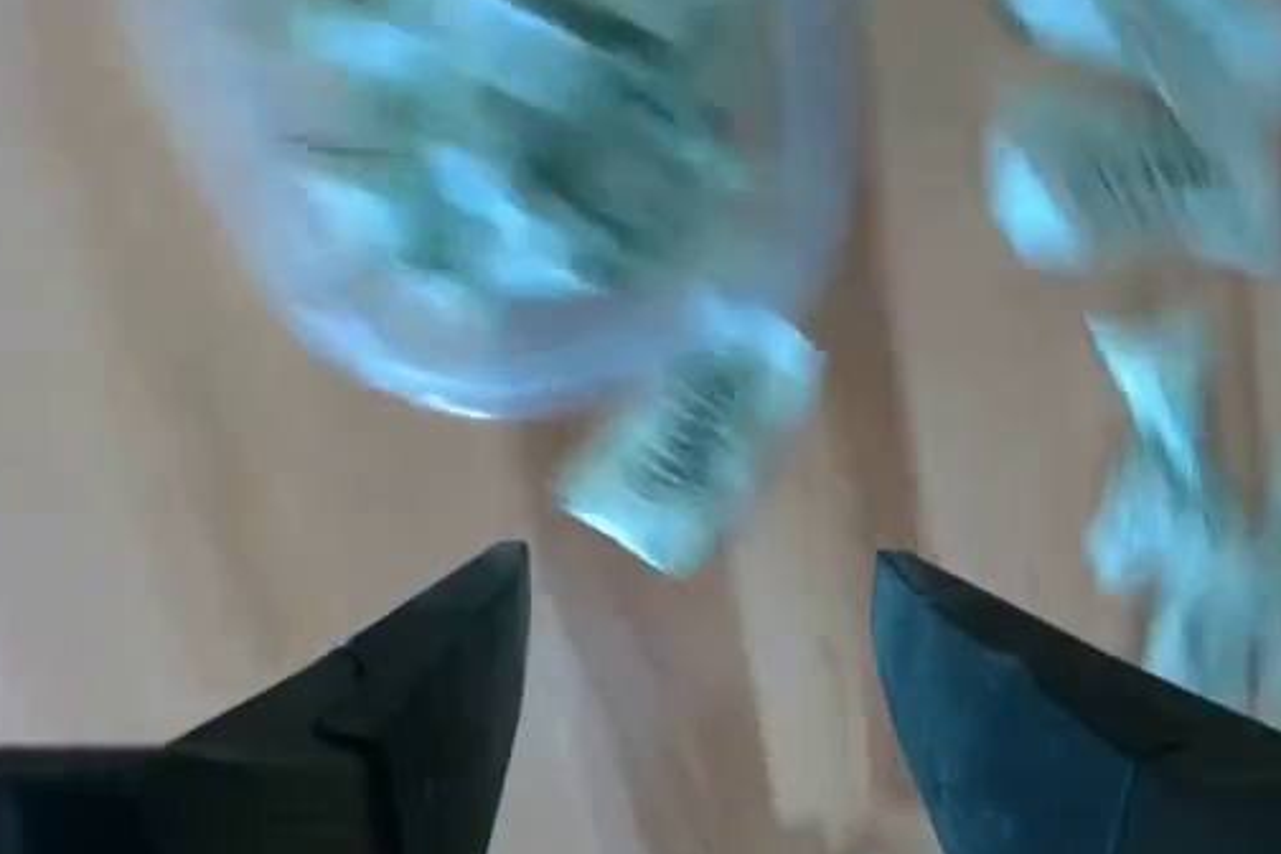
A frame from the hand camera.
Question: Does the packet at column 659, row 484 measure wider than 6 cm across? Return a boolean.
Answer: False

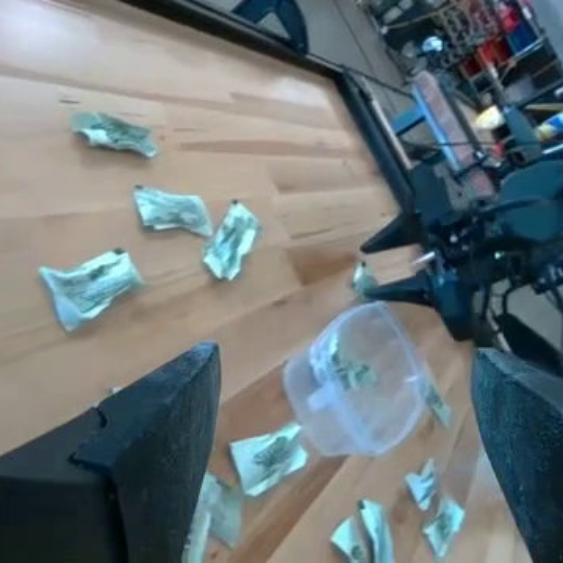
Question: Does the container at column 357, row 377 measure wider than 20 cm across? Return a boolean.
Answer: False

